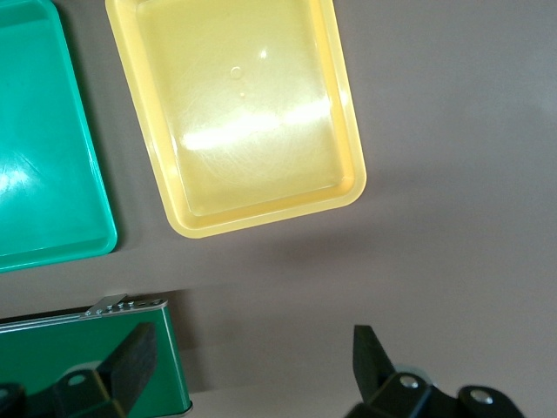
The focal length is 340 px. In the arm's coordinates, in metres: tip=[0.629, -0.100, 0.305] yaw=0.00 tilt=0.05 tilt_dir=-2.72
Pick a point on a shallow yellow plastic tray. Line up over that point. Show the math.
Shallow yellow plastic tray: at (238, 82)
Going straight down, the gripper lands at: (280, 223)
Gap right in the image ≈ -0.052 m
Gap up in the image ≈ 0.188 m
Image right, in the arm's axes = (cos(yaw), sin(yaw)) = (cos(0.00), sin(0.00)) = (1.000, 0.000)
Image up, in the arm's axes = (-sin(yaw), cos(yaw)) = (0.000, 1.000)
Move = gap right × image right + gap up × image up = -0.052 × (1.000, 0.000) + 0.188 × (0.000, 1.000) = (-0.052, 0.188) m
Target = tip + move = (0.629, -0.100) + (-0.052, 0.188) = (0.577, 0.088) m
Length of the move = √((-0.052)² + 0.188²) = 0.195 m
Lined up before moving (within 0.02 m)? 0.195 ≥ 0.02, so no
